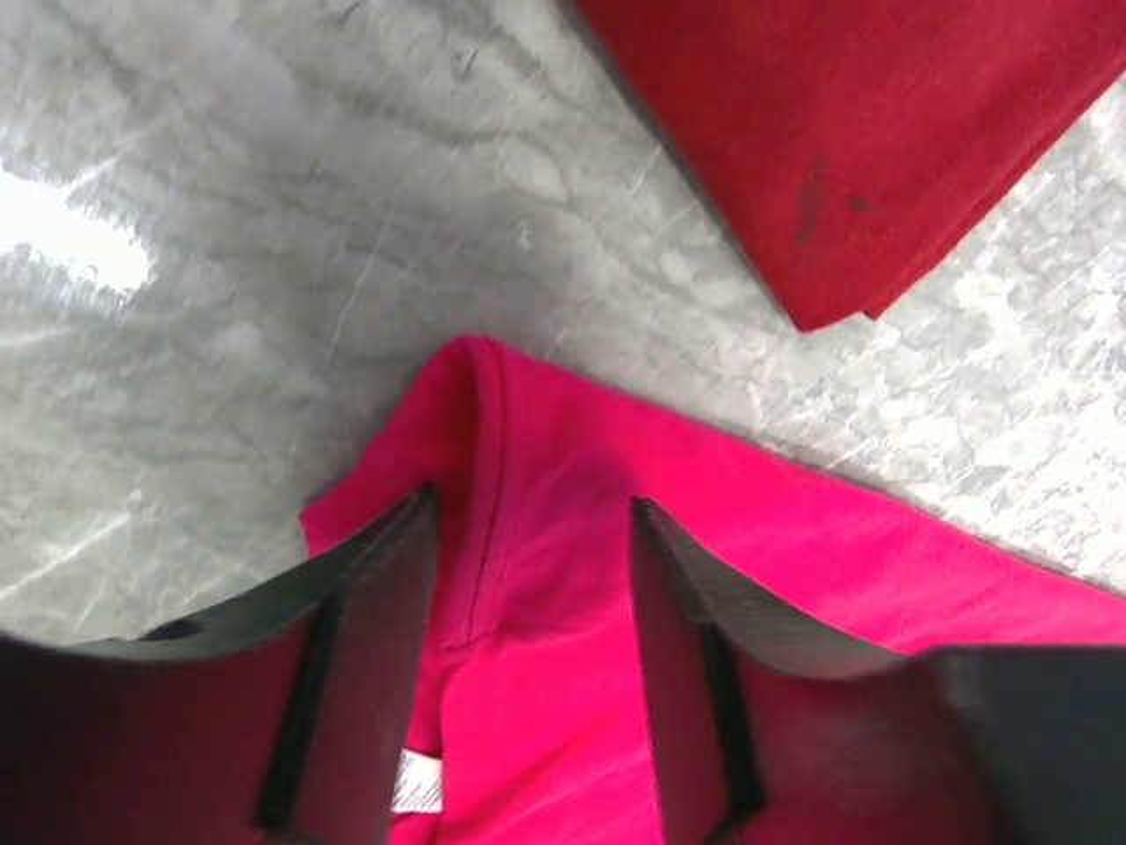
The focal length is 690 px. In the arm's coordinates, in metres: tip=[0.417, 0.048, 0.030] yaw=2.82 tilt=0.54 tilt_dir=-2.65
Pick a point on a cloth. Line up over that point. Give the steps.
Cloth: pixel (537, 456)
Where the gripper would land: (520, 488)
Error right in the image: about 0.005 m
Error up in the image: about 0.006 m
Image right, in the arm's axes = (cos(yaw), sin(yaw)) = (cos(2.82), sin(2.82)) = (-0.949, 0.316)
Image up, in the arm's axes = (-sin(yaw), cos(yaw)) = (-0.316, -0.949)
Move = error right * image right + error up * image up = 0.005 * (-0.949, 0.316) + 0.006 * (-0.316, -0.949) = (-0.007, -0.004) m
Goal = tip + move = (0.417, 0.048) + (-0.007, -0.004) = (0.410, 0.044) m
Length of the move = sqrt((-0.007)^2 + (-0.004)^2) = 0.008 m
Lined up already (within 0.02 m)? 0.008 < 0.02, so yes
